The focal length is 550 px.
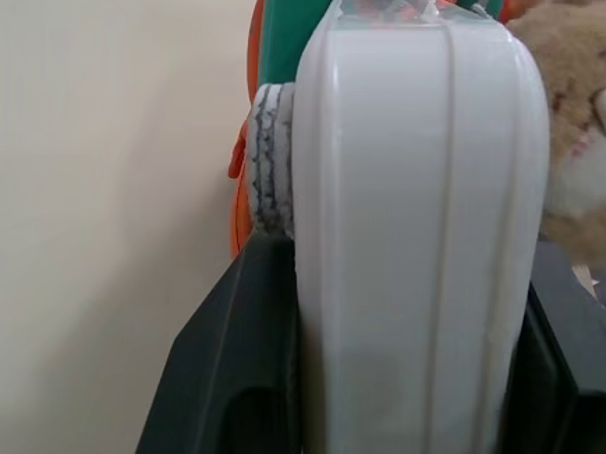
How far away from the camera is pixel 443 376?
61mm

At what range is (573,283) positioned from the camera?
6.7 cm

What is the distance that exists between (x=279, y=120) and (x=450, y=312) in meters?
0.033

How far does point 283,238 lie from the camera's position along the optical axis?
0.077 meters

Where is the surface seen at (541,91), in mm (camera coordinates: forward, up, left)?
(58, 15, -27)

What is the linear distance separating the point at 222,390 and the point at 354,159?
0.089ft

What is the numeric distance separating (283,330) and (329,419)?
0.012 metres

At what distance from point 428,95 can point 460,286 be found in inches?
0.82

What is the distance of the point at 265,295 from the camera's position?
6.8 centimetres

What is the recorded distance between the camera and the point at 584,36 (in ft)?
0.486

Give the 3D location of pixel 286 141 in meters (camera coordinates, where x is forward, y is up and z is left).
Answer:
(0.071, 0.011, 0.002)

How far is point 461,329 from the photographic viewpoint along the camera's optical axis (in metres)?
0.060

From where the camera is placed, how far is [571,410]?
0.054 meters

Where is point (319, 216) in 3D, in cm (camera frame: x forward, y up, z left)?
(5.9, 0.1, -0.2)

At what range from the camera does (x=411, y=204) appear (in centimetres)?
5.7

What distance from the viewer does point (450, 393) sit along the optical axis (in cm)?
6.2

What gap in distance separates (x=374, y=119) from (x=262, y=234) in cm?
2.8
